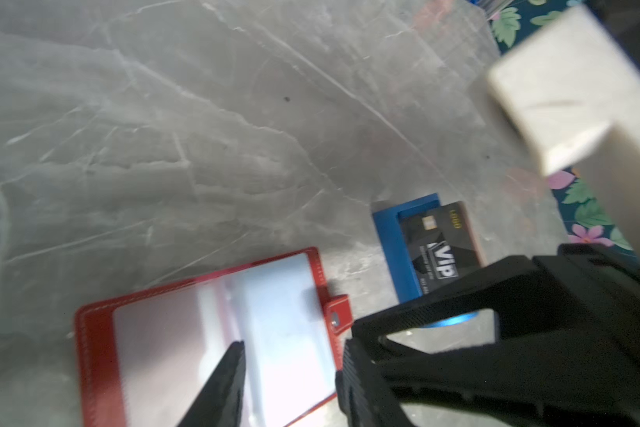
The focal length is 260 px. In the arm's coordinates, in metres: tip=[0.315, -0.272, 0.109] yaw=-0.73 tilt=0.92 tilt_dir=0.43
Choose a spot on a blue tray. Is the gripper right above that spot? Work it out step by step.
Blue tray: pixel (387, 252)
Where the gripper would land: (230, 334)
Error right in the image ≈ 0.144 m
Error up in the image ≈ 0.061 m
Image right, in the arm's axes = (cos(yaw), sin(yaw)) = (cos(-0.73), sin(-0.73)) = (0.745, -0.667)
Image up, in the arm's axes = (-sin(yaw), cos(yaw)) = (0.667, 0.745)
Move = error right * image right + error up * image up = 0.144 * (0.745, -0.667) + 0.061 * (0.667, 0.745) = (0.148, -0.051) m
New position = tip + move = (0.315, -0.272) + (0.148, -0.051) = (0.463, -0.323) m
Distance to move = sqrt(0.148^2 + (-0.051)^2) = 0.157 m
Lined up (within 0.02 m)? 0.157 >= 0.02, so no
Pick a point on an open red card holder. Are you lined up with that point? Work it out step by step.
Open red card holder: pixel (164, 345)
Where the gripper would land: (230, 334)
Error right in the image ≈ -0.038 m
Error up in the image ≈ -0.004 m
Image right, in the arm's axes = (cos(yaw), sin(yaw)) = (cos(-0.73), sin(-0.73)) = (0.745, -0.667)
Image up, in the arm's axes = (-sin(yaw), cos(yaw)) = (0.667, 0.745)
Move = error right * image right + error up * image up = -0.038 * (0.745, -0.667) + (-0.004) * (0.667, 0.745) = (-0.031, 0.022) m
New position = tip + move = (0.315, -0.272) + (-0.031, 0.022) = (0.284, -0.250) m
Distance to move = sqrt((-0.031)^2 + 0.022^2) = 0.038 m
Lined up (within 0.02 m)? 0.038 >= 0.02, so no
